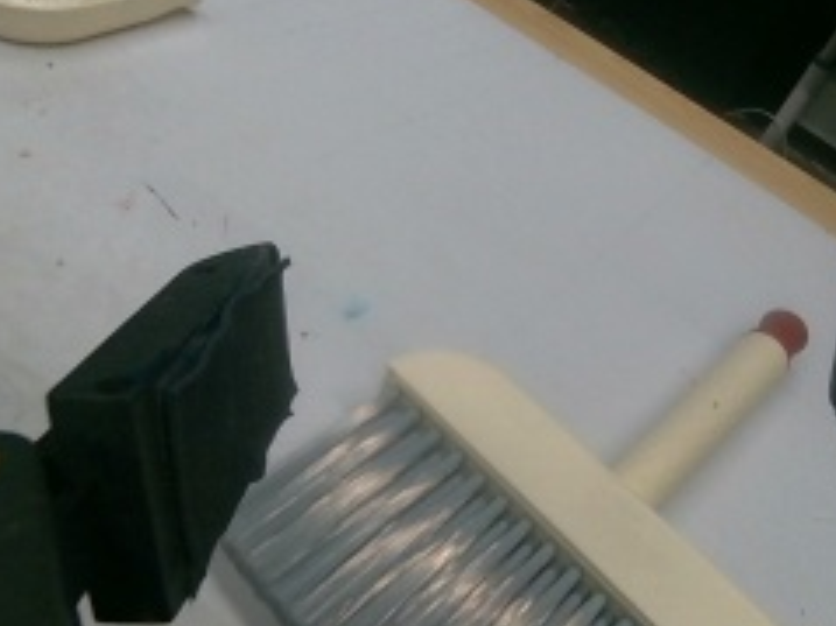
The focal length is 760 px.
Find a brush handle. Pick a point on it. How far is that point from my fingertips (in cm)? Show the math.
Where the fingertips would meet: pixel (562, 309), depth ≈ 11.2 cm
Brush handle: pixel (746, 372), depth ≈ 29.3 cm
Ahead = object depth − fingertip depth = 29.3 − 11.2 = 18.1 cm
Right of the fingertips ≈ 8.5 cm
Down from the fingertips ≈ 3.5 cm
Straight-line distance = √(ahead² + right² + down²) = √(18.1² + 8.5² + 3.5²) = 20.3 cm
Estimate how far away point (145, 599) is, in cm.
6.9
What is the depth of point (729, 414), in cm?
27.7
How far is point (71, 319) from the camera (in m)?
0.24
